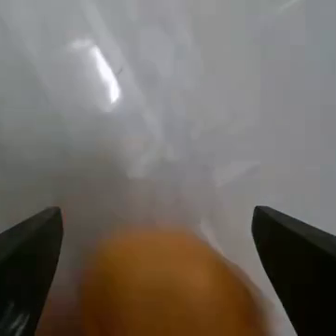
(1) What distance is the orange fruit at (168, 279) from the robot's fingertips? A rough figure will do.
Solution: The orange fruit at (168, 279) is 5 centimetres away.
